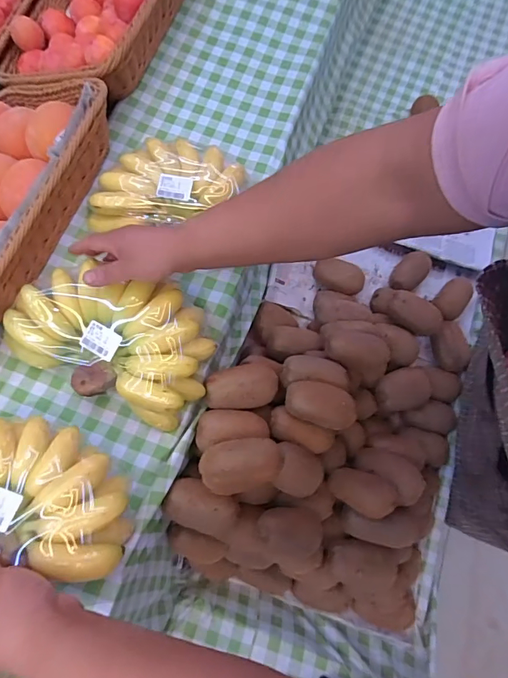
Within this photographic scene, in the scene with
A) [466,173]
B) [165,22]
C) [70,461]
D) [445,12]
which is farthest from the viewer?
[445,12]

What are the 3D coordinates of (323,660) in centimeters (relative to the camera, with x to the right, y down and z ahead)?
(7.9, 37.6, 51.7)

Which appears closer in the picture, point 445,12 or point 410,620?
point 410,620

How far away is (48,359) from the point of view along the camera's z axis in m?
0.466

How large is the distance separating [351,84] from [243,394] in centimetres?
63.4

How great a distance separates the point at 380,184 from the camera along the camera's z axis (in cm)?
32.5

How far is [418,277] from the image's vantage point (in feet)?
2.202

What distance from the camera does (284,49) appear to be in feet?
2.032

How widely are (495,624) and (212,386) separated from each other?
3.297 ft

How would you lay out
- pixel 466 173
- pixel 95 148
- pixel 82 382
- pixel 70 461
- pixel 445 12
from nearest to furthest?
pixel 466 173
pixel 70 461
pixel 82 382
pixel 95 148
pixel 445 12

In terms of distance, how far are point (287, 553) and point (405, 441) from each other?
0.222 metres

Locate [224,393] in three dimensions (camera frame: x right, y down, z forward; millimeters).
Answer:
(-35, 60, 487)

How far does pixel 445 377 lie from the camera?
2.116 feet

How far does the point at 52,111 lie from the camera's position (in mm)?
499

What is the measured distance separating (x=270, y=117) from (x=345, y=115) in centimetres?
24.7

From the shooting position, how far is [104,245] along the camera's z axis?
1.445 feet

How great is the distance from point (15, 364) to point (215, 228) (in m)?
0.276

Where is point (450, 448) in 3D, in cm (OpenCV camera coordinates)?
(27.5, 15.6, 63.5)

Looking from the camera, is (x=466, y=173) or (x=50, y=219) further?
(x=50, y=219)

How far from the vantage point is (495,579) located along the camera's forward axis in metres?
1.084

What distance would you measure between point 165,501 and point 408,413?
0.358 metres

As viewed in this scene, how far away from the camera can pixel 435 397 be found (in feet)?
2.108

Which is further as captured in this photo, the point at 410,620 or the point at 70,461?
the point at 410,620
